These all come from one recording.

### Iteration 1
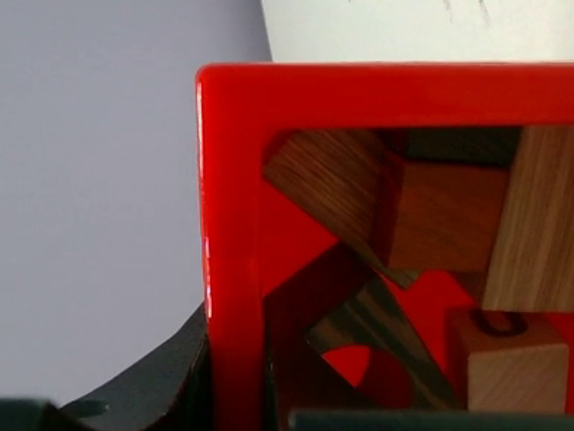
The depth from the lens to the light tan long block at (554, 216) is 154 millimeters.
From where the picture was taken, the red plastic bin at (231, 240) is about 96 millimeters away.
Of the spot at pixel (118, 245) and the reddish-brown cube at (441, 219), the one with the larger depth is the spot at pixel (118, 245).
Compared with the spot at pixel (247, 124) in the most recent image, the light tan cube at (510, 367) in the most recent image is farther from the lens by 67 millimeters.

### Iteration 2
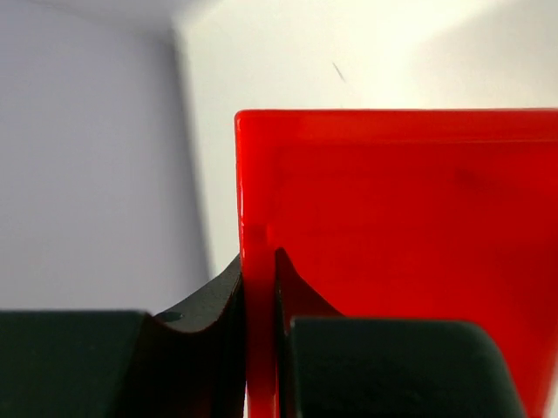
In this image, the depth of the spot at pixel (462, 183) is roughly 151 millimeters.
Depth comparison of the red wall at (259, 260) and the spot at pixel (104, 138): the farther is the spot at pixel (104, 138).

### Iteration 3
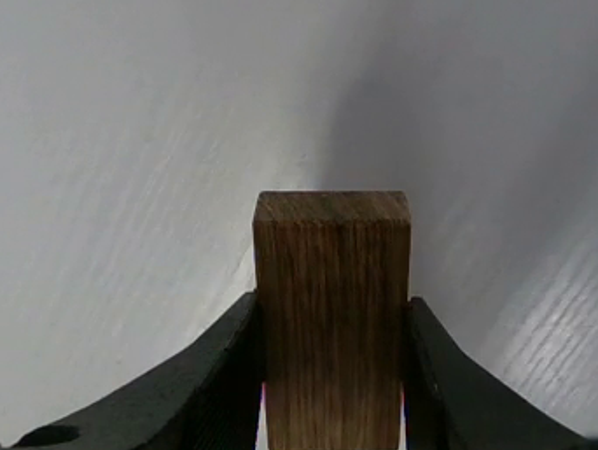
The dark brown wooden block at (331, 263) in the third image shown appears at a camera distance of 130 millimeters.

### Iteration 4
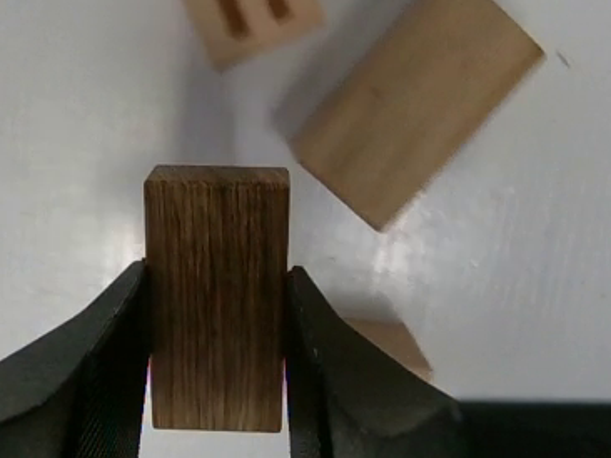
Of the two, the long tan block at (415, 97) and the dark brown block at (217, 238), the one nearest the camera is the dark brown block.

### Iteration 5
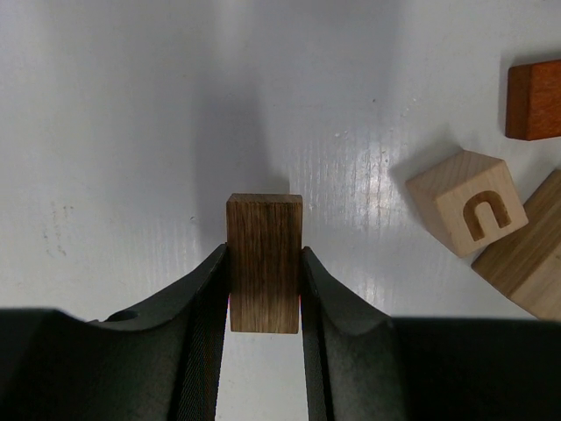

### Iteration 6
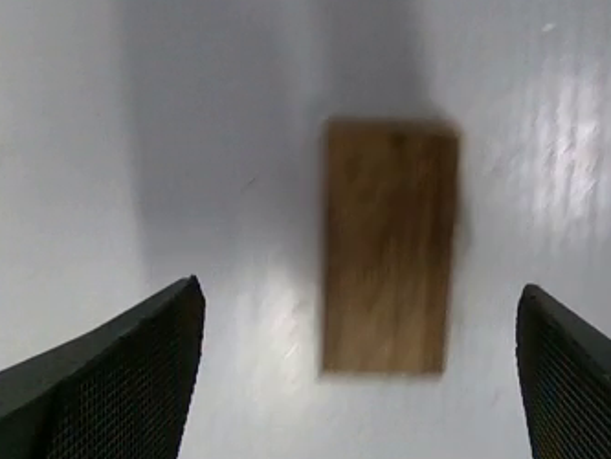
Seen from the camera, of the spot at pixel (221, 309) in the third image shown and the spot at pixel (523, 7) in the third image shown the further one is the spot at pixel (221, 309) in the third image shown.
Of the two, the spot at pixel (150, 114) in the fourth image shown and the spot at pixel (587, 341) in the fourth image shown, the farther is the spot at pixel (587, 341) in the fourth image shown.
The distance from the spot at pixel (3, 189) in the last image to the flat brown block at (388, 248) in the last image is 91 millimeters.
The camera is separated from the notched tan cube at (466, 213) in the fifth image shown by 132 millimeters.
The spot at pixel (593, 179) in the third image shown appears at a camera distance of 159 millimeters.
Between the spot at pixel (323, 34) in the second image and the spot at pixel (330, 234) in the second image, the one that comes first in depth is the spot at pixel (330, 234) in the second image.
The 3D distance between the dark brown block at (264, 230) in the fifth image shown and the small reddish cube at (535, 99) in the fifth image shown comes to 118 millimeters.
